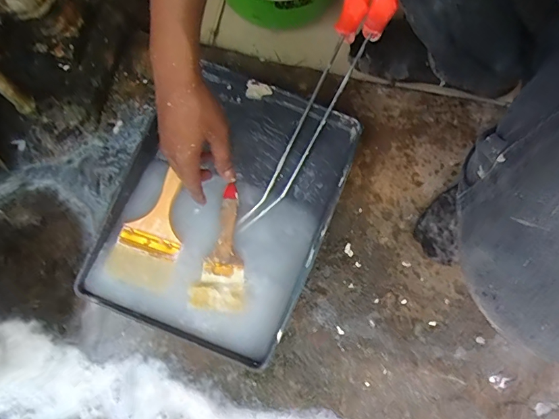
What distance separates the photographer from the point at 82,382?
2.052 ft

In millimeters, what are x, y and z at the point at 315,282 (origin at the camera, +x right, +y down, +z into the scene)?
(53, 107, 618)

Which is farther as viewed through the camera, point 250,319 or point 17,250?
point 17,250

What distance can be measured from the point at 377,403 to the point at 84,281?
44.2 cm

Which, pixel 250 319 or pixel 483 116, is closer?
pixel 250 319

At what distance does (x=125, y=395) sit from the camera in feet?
2.040

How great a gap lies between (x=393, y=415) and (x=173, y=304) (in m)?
0.349

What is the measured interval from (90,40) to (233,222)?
35.7 cm

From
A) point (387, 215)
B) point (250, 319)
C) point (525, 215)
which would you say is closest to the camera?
point (525, 215)

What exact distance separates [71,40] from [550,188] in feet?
2.143

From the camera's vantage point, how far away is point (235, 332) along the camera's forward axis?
1.822 ft

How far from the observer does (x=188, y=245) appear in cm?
58.6

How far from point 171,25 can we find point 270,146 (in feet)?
0.753

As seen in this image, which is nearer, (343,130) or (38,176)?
(343,130)

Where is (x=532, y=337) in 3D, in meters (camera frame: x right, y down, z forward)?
(0.121, 0.061, 0.203)

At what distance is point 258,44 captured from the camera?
69.5 centimetres

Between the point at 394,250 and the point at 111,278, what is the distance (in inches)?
15.87

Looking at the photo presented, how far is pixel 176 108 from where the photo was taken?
0.449m

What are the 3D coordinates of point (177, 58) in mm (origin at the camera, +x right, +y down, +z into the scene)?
(-102, -150, 422)

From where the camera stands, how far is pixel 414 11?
0.521 m

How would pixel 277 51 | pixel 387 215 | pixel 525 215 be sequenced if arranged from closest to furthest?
pixel 525 215
pixel 387 215
pixel 277 51

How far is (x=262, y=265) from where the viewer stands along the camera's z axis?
22.89 inches

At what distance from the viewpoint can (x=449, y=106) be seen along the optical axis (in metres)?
0.652
